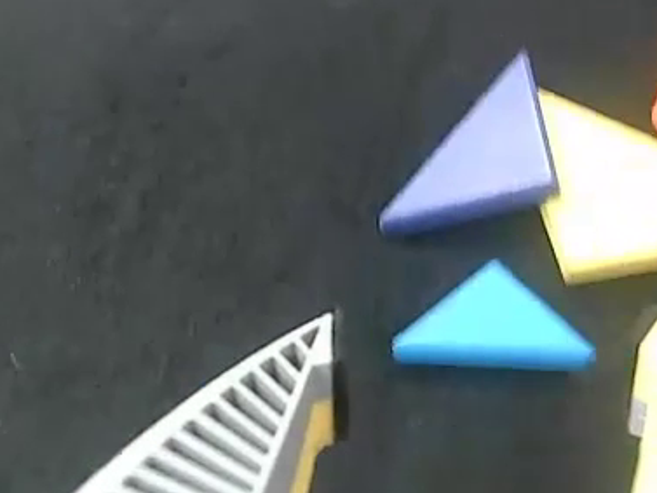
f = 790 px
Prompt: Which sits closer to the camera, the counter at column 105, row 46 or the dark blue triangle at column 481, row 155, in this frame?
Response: dark blue triangle

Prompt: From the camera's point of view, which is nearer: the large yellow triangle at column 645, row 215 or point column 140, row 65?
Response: large yellow triangle at column 645, row 215

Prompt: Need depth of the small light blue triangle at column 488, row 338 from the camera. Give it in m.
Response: 0.189

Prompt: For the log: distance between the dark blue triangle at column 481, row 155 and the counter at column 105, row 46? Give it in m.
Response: 0.138

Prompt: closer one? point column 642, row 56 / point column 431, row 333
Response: point column 431, row 333

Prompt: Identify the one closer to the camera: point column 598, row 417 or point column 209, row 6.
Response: point column 598, row 417

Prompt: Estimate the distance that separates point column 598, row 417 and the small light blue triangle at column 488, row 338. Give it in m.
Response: 0.031

